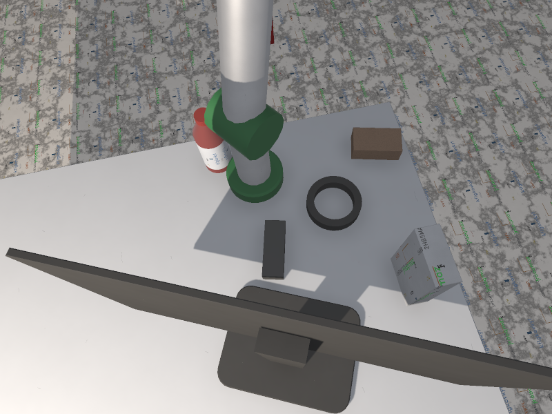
Distance from camera to the box at x=425, y=265 minus distance to the spot at pixel x=243, y=50: what is it? [centimetres] No need to be exact.
10cm.
depth check: the block at x=274, y=250 beyond the monitor at x=293, y=338? (Y/N)
Y.
What is the depth value of the spot at pixel x=237, y=99? [centimetres] No need to be exact.
55cm.
Between the monitor at x=293, y=338 and the box at x=425, y=265, what's the distance? [centimetres] No need to be exact.
25cm.
